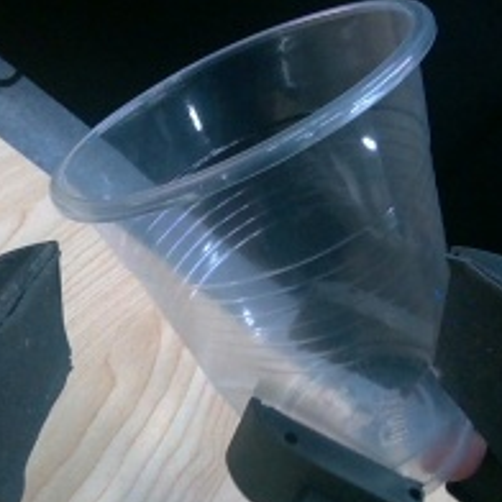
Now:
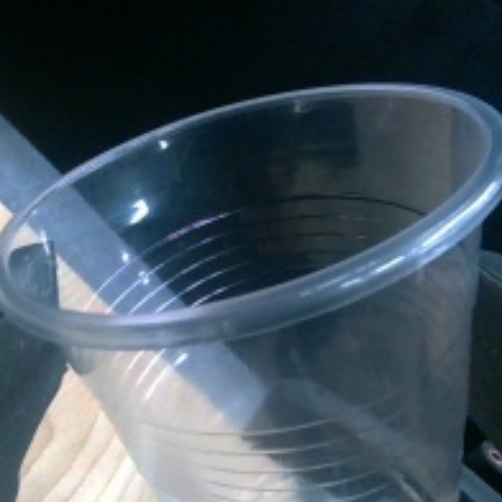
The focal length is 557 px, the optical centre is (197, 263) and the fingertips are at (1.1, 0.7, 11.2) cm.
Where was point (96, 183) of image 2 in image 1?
[122, 133]
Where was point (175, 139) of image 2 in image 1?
[184, 84]
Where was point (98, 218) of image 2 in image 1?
[130, 165]
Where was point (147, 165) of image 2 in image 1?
[163, 110]
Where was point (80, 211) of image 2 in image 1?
[113, 160]
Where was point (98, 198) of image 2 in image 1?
[122, 148]
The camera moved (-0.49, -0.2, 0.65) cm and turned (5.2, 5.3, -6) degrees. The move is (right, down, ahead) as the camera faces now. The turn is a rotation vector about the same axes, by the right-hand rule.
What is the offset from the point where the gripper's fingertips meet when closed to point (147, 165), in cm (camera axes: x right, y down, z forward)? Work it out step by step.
Match in image 1: (163, 110)
Lens distortion: small
Without the rotation = (163, 110) rotated by (-5.2, -5.3, 6) degrees = (126, 157)
Parallax in x = 126 - 147 = -21 px
Pixels from centre = 126 - 197 = -71 px
Depth = (focal length · move right - pixels from centre · move ahead) / parallax = (557 · (-0.49) - (-71) · 0.65) / (-21) = (-272.93 - (-46.15)) / (-21) = -226.78 / (-21) = 10.8 cm
Right of the camera = (x - centre x) · depth / focal length = (147 - 197) · 10.8 / 557 = -1.0 cm
Down from the camera = (y - centre y) · depth / focal length = (165 - 263) · 10.8 / 557 = -1.9 cm
Offset = (right, down, depth) - fingertips = (-1.0, -1.9, 10.8) - (1.1, 0.7, 11.2) = (-2.1, -2.6, -0.4) cm
Would closing now pinch that exact spot? no
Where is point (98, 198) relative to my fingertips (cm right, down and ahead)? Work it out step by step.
Match in image 1: (122, 148)
Lens distortion: small
Without the rotation = (122, 148) rotated by (-5.2, -5.3, 6) degrees = (80, 189)
Parallax in x = 80 - 98 = -18 px
Pixels from centre = 80 - 197 = -117 px
Depth = (focal length · move right - pixels from centre · move ahead) / parallax = (557 · (-0.49) - (-117) · 0.65) / (-18) = (-272.93 - (-76.05)) / (-18) = -196.88 / (-18) = 10.9 cm
Right of the camera = (x - centre x) · depth / focal length = (98 - 197) · 10.9 / 557 = -1.9 cm
Down from the camera = (y - centre y) · depth / focal length = (198 - 263) · 10.9 / 557 = -1.3 cm
Offset = (right, down, depth) - fingertips = (-1.9, -1.3, 10.9) - (1.1, 0.7, 11.2) = (-3.0, -2.0, -0.3) cm
Would closing now pinch that exact spot? no
